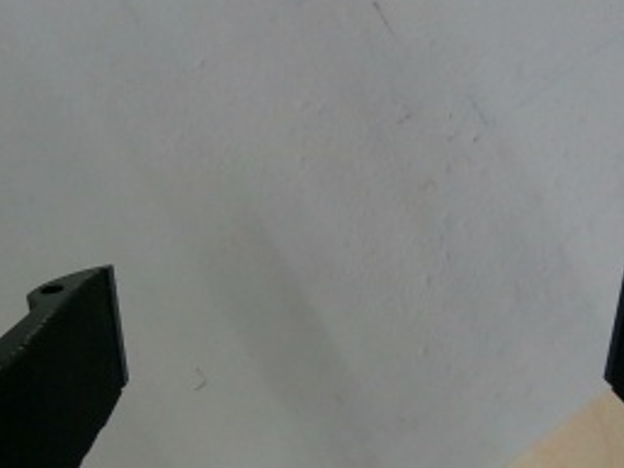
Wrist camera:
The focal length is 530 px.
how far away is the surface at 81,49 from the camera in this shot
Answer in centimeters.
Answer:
About 19.1 centimetres.
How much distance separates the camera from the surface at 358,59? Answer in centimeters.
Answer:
About 20.5 centimetres.
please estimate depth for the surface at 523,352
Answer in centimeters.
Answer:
About 21.4 centimetres.
